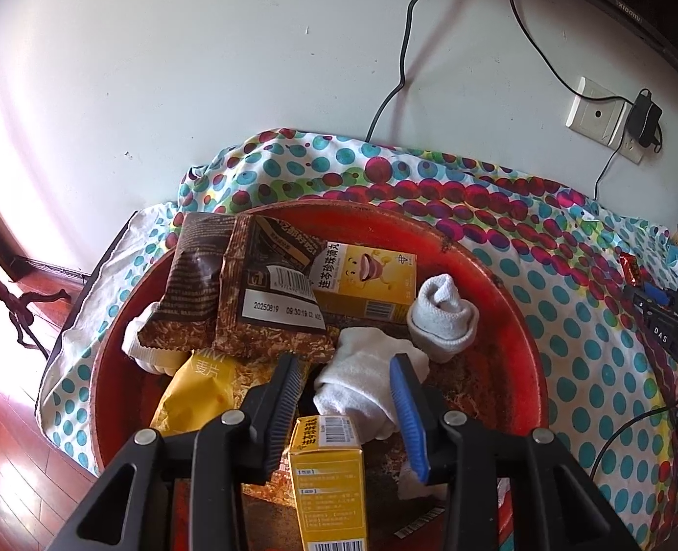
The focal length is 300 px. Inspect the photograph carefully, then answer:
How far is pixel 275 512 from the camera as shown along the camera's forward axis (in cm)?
14.7

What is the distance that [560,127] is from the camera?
11.87 inches

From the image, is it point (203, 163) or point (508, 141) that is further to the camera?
point (203, 163)

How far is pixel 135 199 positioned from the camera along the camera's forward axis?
1.775 ft

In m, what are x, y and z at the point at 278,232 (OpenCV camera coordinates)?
(-0.042, -0.029, 0.202)

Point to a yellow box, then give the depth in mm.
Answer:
(332, 486), 102 mm

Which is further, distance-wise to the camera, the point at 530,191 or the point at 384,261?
the point at 530,191

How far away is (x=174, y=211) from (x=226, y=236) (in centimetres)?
45.2

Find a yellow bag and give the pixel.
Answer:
(197, 393)

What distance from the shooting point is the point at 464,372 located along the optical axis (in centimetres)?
21.2

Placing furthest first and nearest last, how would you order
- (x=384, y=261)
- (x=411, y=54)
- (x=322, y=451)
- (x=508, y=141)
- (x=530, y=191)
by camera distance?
(x=530, y=191) > (x=508, y=141) > (x=411, y=54) > (x=384, y=261) > (x=322, y=451)

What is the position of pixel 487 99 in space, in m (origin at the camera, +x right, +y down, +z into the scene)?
(0.193, -0.232, 0.309)

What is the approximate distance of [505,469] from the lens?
0.061 meters

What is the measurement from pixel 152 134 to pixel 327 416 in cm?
53.4

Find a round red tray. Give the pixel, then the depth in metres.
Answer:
(520, 358), 0.191 metres

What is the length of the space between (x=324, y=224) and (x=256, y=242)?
11.1 centimetres

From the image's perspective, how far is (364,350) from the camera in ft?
0.592

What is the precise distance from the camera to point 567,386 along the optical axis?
19.8cm

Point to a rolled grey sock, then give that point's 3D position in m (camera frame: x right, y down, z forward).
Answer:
(442, 319), at (0.063, 0.027, 0.174)

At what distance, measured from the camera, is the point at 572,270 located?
28.3 cm

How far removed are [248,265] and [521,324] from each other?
195 millimetres
